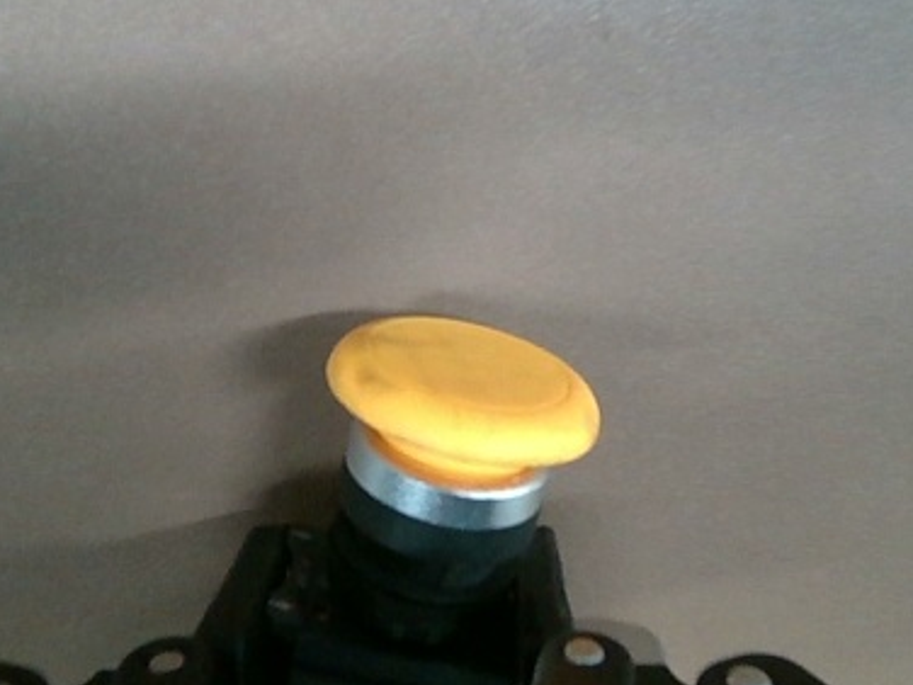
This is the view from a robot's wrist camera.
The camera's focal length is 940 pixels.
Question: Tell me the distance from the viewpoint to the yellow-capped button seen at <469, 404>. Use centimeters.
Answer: Roughly 12.8 centimeters.

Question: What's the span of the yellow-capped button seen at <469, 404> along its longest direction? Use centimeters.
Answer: Maybe 3.9 centimeters.

